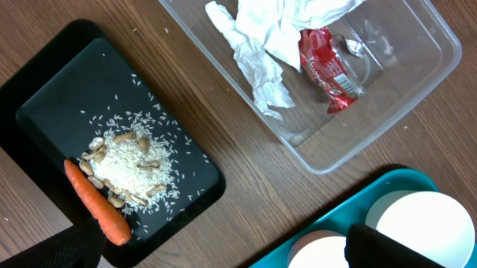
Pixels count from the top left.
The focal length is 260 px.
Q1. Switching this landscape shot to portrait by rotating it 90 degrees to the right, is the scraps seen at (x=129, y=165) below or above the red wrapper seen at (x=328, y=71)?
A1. above

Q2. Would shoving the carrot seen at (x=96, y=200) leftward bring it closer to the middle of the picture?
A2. no

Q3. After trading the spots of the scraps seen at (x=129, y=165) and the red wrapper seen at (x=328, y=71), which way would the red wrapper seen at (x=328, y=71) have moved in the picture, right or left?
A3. left

